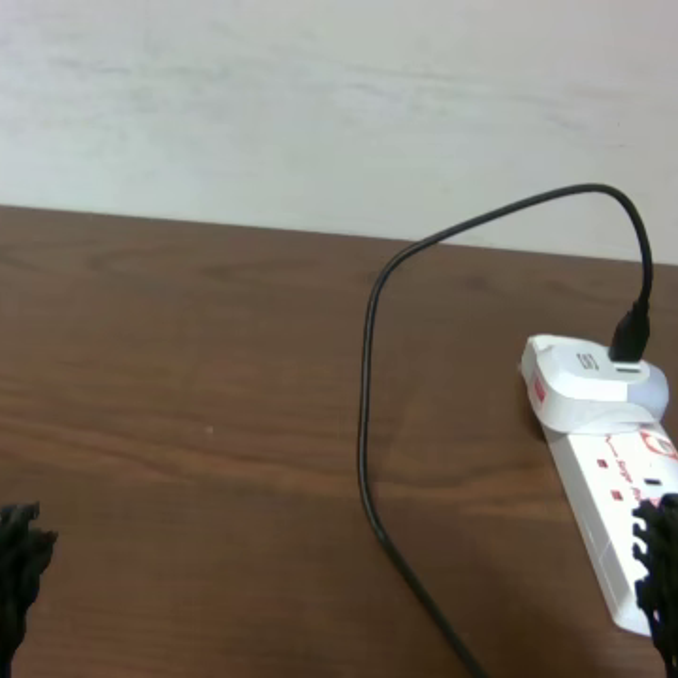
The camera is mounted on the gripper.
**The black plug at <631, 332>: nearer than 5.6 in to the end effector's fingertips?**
no

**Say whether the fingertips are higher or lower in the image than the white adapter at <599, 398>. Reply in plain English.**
In the image, the fingertips appear lower than the white adapter at <599, 398>.

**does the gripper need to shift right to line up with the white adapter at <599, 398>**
yes

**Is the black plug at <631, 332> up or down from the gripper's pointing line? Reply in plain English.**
It's down in the gripper's frame.

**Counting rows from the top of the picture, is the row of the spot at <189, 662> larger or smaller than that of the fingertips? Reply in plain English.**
The row number is larger for the spot at <189, 662>.

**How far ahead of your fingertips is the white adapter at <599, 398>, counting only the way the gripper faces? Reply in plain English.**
8.2 in.

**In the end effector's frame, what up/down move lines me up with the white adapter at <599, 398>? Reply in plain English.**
Move 3.6 in down.

